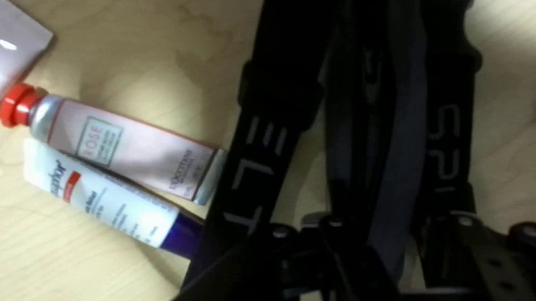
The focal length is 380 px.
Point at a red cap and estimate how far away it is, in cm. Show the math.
Position in the image: (22, 98)
Endpoints: (7, 126), (29, 85)
Span in pixels = √((29 − 7)² + (126 − 85)²) = 47 px
Physical span ≈ 1.7 cm
Distance = focal length × physical span ÷ span in pixels = 380 × 1.7 ÷ 47 = 13.7 cm
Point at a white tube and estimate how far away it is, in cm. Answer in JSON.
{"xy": [11, 38], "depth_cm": 14.1}
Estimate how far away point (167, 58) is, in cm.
15.1
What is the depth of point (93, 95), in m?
0.155
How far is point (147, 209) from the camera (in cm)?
16.0
